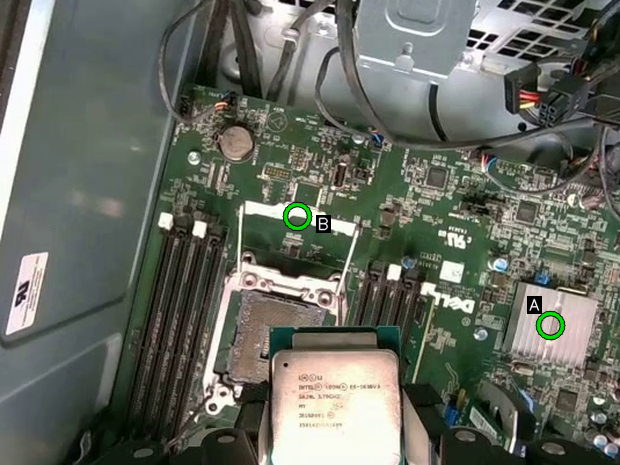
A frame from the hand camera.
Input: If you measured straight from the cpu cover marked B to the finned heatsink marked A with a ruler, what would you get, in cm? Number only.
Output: 16.3
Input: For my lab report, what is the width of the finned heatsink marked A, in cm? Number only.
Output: 4.6
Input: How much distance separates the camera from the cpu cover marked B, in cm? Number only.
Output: 27.9
